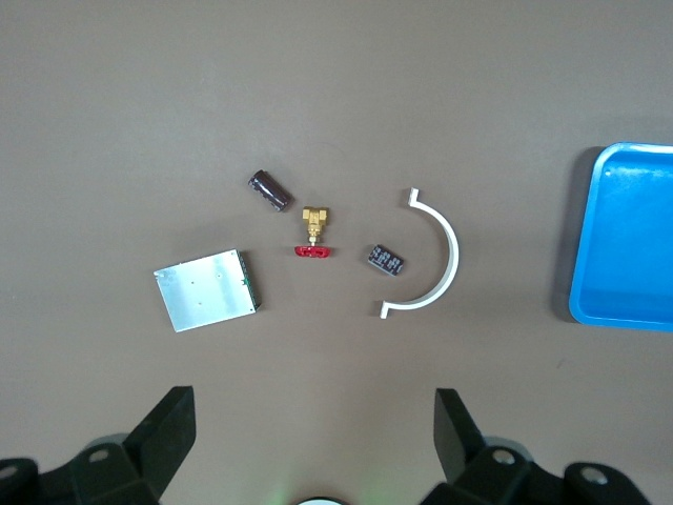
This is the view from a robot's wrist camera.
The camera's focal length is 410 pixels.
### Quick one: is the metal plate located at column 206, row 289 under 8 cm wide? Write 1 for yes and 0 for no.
0

